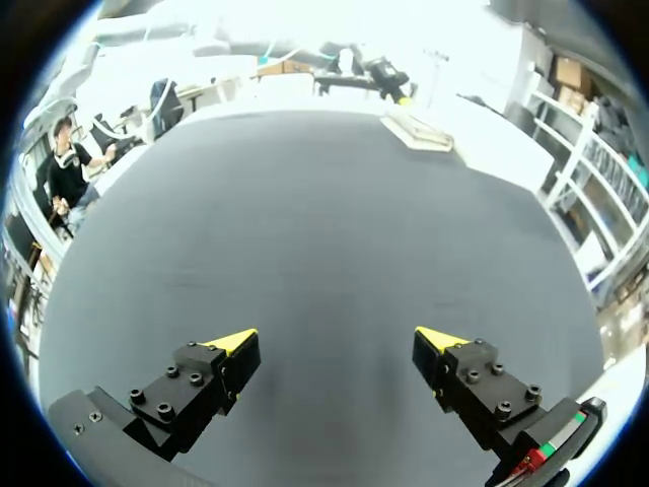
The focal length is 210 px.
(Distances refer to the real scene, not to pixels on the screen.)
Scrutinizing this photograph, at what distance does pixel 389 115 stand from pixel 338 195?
459 millimetres

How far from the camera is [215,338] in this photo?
0.17m

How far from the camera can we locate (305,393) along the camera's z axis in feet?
0.51

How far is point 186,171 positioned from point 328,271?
0.38 metres

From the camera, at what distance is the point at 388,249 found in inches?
10.17

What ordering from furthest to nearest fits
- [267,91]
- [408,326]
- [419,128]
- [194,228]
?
[267,91]
[419,128]
[194,228]
[408,326]

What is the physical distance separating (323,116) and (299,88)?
2019 mm

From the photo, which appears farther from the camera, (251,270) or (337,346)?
(251,270)

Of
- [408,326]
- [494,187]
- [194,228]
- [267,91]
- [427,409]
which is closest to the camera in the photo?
[427,409]

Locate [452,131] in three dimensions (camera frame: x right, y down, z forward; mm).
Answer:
(349, -361, 499)

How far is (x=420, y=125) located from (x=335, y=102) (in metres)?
0.39

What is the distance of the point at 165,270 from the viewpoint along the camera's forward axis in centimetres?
21.1

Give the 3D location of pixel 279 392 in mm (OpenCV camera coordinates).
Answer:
(-48, 120, 153)

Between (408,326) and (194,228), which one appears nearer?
(408,326)

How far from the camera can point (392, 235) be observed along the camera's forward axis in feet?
0.89

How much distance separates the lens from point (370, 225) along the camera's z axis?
0.919 ft

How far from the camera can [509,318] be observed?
0.21 meters

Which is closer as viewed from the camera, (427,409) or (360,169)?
(427,409)

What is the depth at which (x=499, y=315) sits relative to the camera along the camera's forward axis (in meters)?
0.21

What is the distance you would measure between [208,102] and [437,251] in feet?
10.07

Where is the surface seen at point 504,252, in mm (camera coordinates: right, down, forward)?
(280, -1, 277)

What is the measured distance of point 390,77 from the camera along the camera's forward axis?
49.5cm

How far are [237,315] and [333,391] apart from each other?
11.6 centimetres
